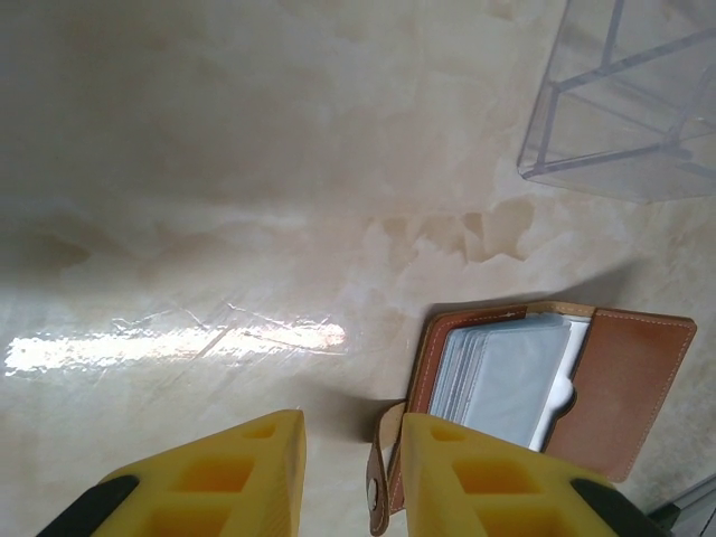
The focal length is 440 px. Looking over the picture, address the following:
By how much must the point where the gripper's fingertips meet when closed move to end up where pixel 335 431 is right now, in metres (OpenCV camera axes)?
(-0.007, 0.028, 0.078)

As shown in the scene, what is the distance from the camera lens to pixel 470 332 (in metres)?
0.178

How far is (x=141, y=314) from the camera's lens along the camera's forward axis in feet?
0.386

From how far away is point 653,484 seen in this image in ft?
1.403

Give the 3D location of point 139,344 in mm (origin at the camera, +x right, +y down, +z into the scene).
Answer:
(-58, 20, 120)

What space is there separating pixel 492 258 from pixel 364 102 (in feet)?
0.290

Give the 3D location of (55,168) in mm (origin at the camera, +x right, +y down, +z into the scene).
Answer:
(-65, -23, 96)

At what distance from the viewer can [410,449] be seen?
0.081m

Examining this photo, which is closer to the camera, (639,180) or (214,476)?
(214,476)

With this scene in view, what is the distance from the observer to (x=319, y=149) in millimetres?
126

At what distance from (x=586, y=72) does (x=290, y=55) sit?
0.402 feet

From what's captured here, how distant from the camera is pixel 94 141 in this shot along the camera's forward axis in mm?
98

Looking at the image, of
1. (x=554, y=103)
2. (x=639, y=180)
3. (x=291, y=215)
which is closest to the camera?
(x=291, y=215)

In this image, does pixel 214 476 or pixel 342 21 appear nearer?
pixel 214 476

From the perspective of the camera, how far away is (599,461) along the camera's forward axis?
24.5cm

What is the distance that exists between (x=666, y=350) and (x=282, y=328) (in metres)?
0.201

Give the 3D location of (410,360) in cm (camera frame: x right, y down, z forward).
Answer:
(2.4, 3.6, 17.9)

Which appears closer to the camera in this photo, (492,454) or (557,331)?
(492,454)

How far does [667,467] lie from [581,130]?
0.416 m

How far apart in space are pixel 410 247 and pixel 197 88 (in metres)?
0.085

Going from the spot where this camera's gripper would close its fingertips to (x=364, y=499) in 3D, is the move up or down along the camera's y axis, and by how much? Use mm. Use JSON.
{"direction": "down", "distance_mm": 69}

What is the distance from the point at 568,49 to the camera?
15.9 cm

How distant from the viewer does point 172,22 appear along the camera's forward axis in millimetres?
97

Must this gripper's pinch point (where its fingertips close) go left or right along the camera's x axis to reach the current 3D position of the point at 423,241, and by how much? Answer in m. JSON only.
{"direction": "right", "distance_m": 0.025}

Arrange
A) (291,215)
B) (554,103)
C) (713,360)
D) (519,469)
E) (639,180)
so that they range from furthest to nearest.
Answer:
1. (713,360)
2. (639,180)
3. (554,103)
4. (291,215)
5. (519,469)

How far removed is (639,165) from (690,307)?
0.533 ft

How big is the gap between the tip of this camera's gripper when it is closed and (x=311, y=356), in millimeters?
60
